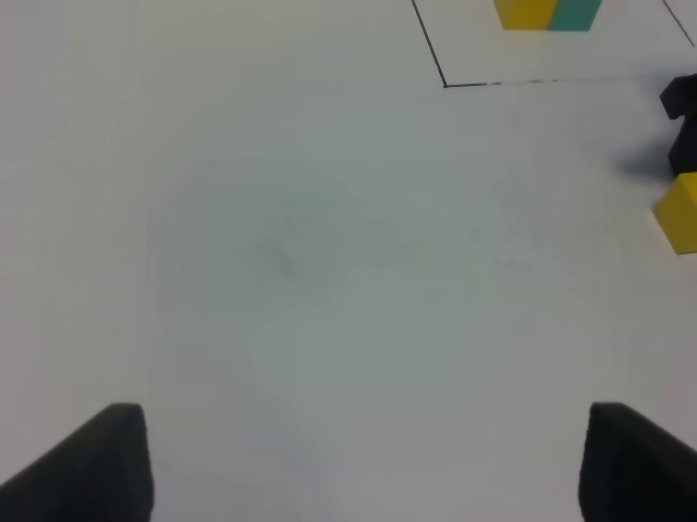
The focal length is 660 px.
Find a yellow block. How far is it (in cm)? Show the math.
Location: (676, 211)
Opposite edges: (675, 179), (675, 251)
Span in pixels = 251 - 179 = 72 px
Physical span ≈ 4.8 cm
Depth = focal length × physical span / span in pixels = 660 × 4.8 / 72 = 44.0 cm
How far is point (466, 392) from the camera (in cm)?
37.1
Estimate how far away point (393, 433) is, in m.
0.35
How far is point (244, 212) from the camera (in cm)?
42.4
